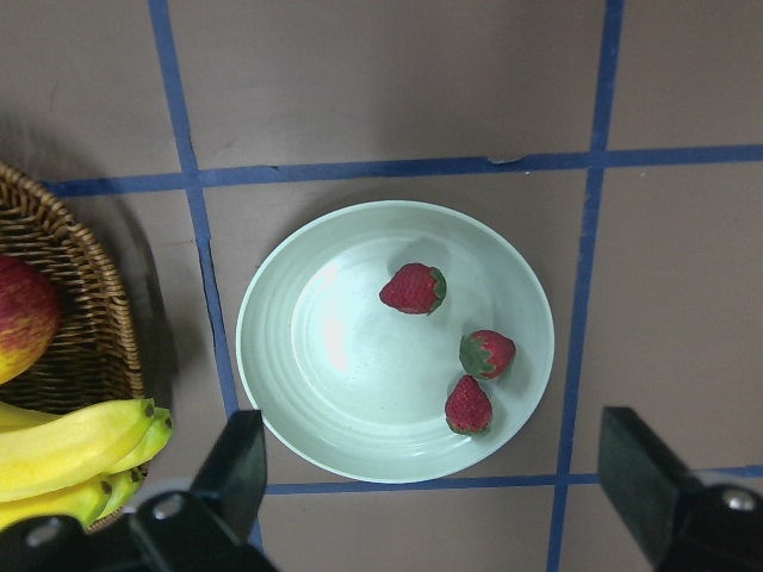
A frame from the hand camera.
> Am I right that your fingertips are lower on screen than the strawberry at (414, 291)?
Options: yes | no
yes
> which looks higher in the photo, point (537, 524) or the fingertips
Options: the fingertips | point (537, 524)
the fingertips
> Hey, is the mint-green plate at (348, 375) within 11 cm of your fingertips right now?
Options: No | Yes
No
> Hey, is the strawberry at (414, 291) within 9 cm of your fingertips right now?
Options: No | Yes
No
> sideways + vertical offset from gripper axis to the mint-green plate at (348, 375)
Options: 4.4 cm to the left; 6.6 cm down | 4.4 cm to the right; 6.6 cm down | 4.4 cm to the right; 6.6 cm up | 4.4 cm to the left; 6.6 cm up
4.4 cm to the left; 6.6 cm down
